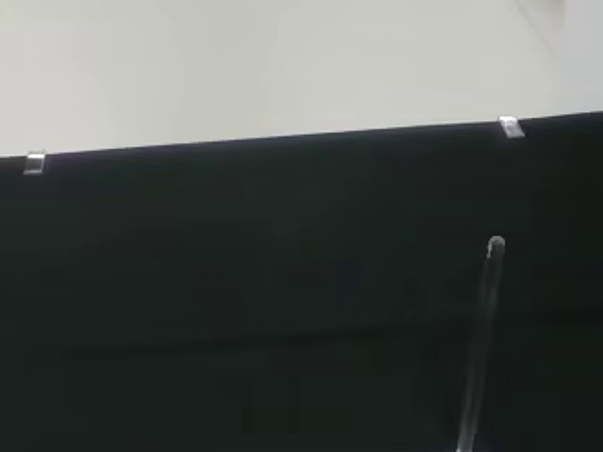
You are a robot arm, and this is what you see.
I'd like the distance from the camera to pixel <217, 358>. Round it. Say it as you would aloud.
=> Eighty-seven centimetres
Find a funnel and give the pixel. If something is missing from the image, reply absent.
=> absent
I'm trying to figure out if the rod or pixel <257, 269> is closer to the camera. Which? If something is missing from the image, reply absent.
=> The rod
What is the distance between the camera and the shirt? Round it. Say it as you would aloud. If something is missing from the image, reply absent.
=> absent
